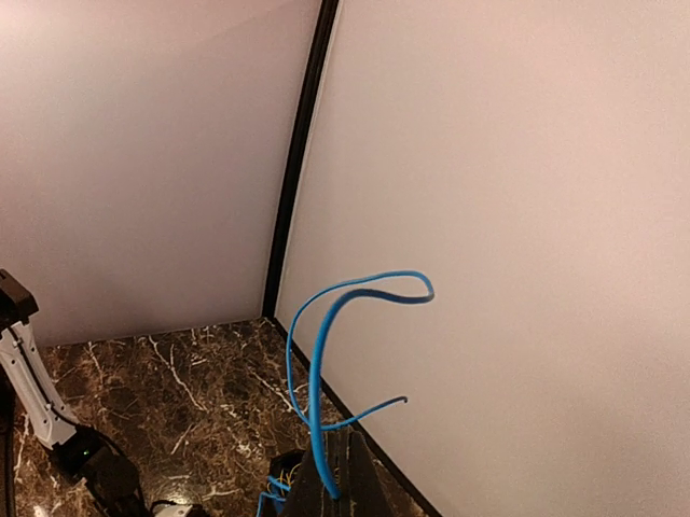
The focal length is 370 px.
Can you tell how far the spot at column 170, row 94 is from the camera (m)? About 0.686 m.
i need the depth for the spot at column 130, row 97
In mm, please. About 639 mm.
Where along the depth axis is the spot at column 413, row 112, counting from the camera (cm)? About 61.5 cm.
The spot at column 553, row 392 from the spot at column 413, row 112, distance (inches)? About 20.2 in.
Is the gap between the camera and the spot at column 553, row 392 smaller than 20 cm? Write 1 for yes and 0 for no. 0
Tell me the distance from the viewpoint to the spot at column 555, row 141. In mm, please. About 414 mm.
